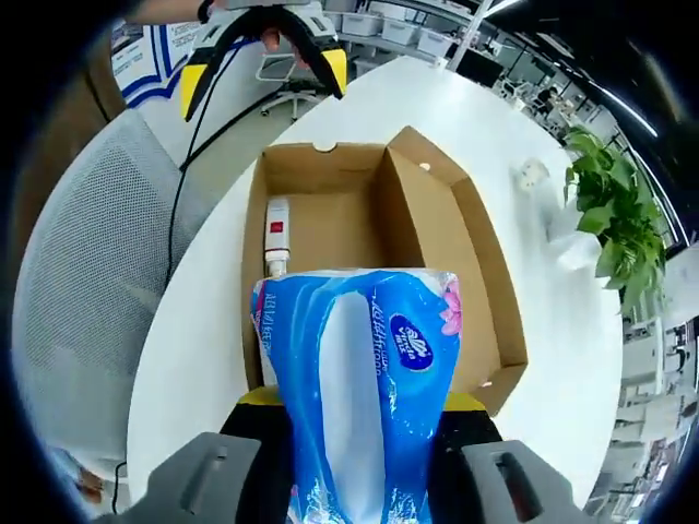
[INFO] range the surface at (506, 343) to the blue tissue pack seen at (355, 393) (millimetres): 273
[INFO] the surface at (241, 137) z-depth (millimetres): 1324
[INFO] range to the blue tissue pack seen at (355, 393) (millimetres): 69
